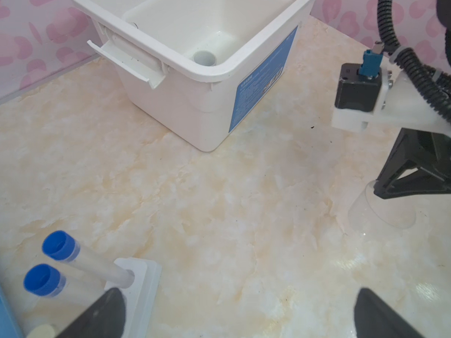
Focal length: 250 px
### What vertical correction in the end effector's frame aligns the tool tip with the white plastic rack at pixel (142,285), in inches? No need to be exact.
5 in down

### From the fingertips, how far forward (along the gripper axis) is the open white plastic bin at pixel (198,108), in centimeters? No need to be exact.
roughly 24 cm

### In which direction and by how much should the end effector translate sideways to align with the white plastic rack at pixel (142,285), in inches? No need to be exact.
4 in to the left

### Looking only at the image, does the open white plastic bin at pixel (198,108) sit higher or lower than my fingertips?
higher

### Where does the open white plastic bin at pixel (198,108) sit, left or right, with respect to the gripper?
left

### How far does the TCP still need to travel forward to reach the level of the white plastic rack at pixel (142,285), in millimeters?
roughly 116 mm

